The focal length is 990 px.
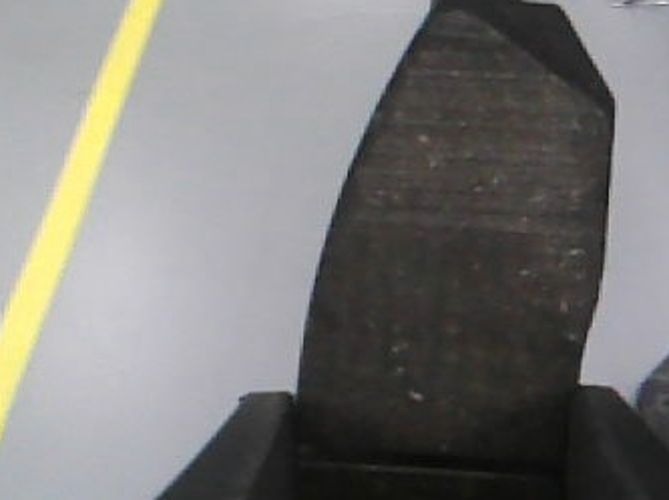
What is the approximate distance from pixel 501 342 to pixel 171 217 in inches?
57.00

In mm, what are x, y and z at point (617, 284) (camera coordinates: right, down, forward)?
(410, 50, 1414)

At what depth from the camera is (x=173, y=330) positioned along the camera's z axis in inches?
54.82

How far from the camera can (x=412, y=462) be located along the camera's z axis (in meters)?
0.118

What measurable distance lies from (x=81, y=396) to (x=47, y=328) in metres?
0.131

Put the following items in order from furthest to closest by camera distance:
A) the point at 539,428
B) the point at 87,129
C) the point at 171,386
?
the point at 87,129
the point at 171,386
the point at 539,428

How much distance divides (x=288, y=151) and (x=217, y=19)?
1.338 feet

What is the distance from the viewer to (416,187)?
11.7 centimetres

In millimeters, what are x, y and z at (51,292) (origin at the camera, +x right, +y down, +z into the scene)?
(-395, 58, 1449)

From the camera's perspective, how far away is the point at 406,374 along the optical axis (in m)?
0.118

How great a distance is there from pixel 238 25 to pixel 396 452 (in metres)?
1.828

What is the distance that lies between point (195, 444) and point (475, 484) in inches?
46.61

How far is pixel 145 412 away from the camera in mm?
1304

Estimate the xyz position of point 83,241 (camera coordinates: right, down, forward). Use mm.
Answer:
(-368, -13, 1513)

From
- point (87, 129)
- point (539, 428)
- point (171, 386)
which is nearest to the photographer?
point (539, 428)

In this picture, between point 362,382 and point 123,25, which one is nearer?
point 362,382

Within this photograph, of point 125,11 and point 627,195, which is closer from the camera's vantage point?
point 627,195

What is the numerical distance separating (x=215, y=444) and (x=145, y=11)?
1908 mm

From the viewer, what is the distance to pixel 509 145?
4.59 inches

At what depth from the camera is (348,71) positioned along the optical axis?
5.826 ft

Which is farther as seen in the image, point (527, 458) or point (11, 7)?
point (11, 7)

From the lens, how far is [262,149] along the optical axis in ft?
5.372

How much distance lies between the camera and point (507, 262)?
4.59 inches
